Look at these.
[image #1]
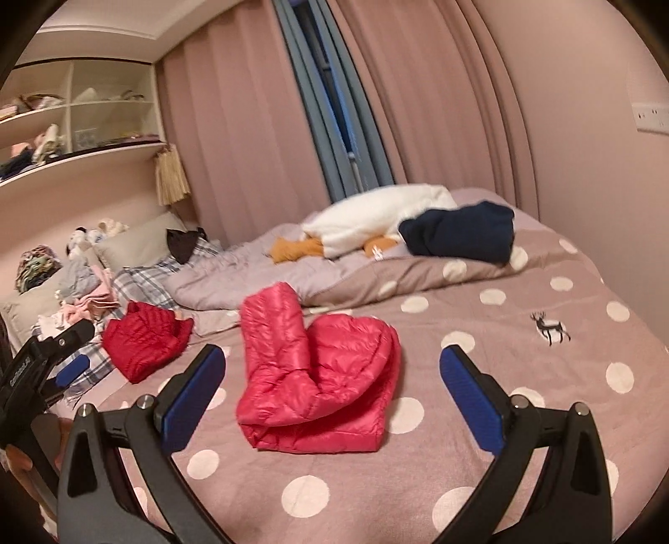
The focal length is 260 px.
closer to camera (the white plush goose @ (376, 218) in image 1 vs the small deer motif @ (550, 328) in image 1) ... the small deer motif
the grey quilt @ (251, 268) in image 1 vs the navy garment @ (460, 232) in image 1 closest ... the navy garment
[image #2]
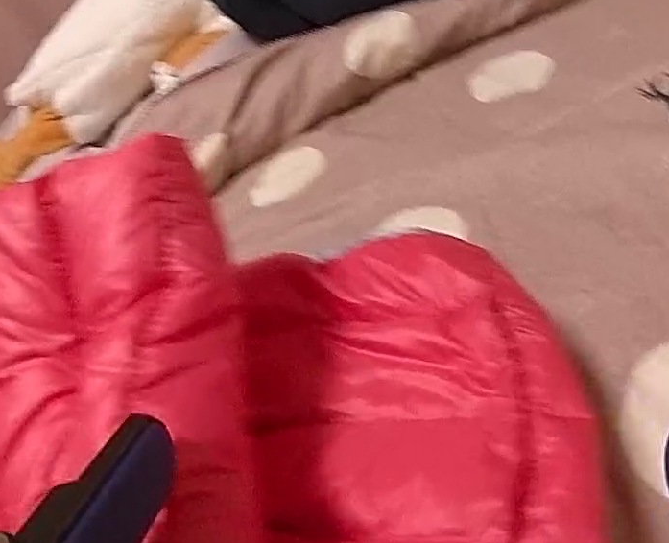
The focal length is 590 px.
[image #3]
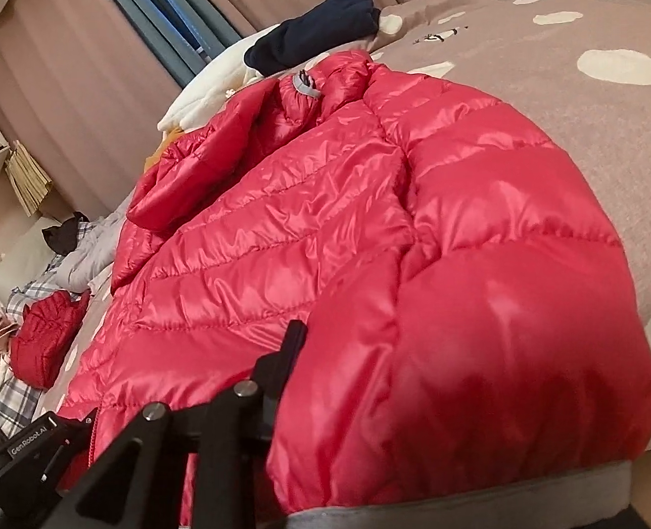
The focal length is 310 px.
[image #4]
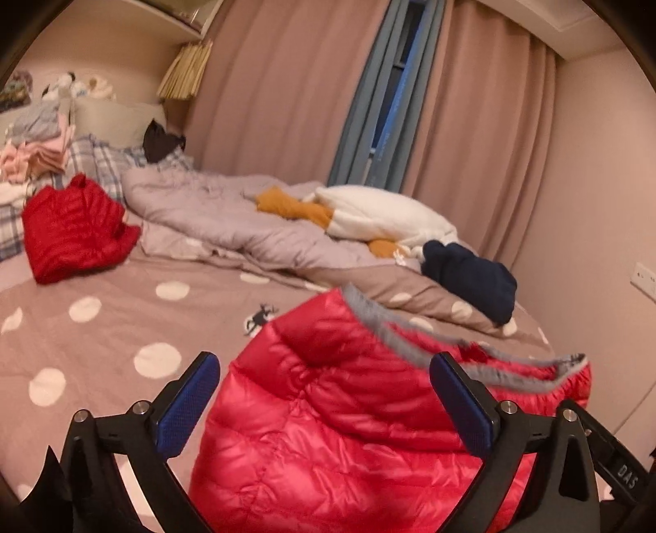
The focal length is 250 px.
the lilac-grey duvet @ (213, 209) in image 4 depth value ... 732 millimetres
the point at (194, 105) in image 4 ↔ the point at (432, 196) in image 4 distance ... 1532 millimetres
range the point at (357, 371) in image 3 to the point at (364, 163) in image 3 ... 118 millimetres
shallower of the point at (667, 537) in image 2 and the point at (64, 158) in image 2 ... the point at (667, 537) in image 2
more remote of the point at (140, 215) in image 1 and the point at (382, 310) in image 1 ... the point at (140, 215) in image 1
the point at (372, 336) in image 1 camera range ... 353 millimetres
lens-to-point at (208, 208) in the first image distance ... 1606 millimetres
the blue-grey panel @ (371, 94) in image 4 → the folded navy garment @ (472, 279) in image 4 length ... 1086 millimetres
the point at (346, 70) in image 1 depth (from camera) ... 1065 millimetres
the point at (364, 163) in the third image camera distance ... 158 millimetres
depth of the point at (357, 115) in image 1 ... 1179 millimetres
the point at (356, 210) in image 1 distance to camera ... 827 millimetres
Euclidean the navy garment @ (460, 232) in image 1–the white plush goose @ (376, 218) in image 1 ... 284 millimetres
